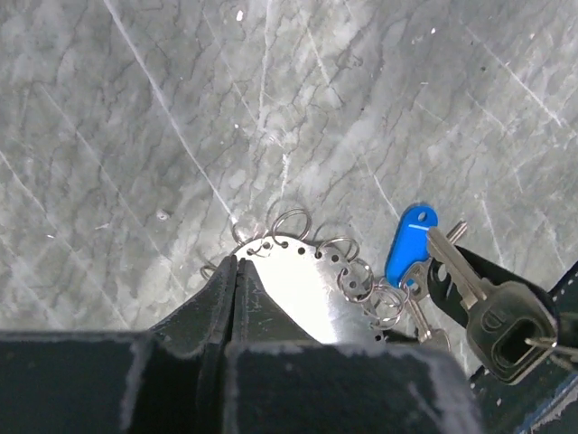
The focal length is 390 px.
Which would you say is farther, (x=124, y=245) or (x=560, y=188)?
(x=560, y=188)

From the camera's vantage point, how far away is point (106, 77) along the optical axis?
0.166 m

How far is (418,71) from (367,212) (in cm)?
7.5

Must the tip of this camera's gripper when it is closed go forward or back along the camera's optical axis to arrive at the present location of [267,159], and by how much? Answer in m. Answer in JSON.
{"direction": "forward", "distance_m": 0.046}

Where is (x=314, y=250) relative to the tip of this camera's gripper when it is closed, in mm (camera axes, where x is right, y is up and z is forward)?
(32, 0, 65)

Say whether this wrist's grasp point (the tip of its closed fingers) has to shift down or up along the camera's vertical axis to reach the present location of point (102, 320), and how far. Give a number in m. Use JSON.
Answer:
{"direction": "down", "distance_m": 0.035}

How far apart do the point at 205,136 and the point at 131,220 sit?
0.178ft

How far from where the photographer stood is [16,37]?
0.503 ft

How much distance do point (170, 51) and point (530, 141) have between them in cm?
20.0

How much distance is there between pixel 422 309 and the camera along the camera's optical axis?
0.242 meters

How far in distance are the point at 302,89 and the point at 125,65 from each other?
3.21 inches

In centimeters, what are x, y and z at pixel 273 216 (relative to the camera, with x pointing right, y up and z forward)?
(-0.9, 0.0, 20.2)

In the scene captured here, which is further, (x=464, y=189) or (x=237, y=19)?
(x=464, y=189)

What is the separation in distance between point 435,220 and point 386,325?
0.226ft

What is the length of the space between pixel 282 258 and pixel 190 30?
4.68 inches

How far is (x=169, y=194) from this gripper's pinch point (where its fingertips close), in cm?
6.2

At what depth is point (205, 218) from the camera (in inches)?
7.62

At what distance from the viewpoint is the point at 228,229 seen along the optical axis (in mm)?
198

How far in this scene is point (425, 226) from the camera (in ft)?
0.737

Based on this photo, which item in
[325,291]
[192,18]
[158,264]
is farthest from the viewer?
[325,291]

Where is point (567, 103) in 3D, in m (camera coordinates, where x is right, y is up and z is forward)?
(0.154, 0.063, 0.229)

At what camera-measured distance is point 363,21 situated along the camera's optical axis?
7.42 inches

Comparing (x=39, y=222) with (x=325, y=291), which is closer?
(x=39, y=222)

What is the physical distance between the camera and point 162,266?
0.637 ft

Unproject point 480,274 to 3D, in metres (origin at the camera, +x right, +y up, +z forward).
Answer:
(0.059, -0.018, 0.124)

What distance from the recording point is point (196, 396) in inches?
1.94

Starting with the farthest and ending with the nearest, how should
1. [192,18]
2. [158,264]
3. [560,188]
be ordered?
[560,188] > [158,264] > [192,18]
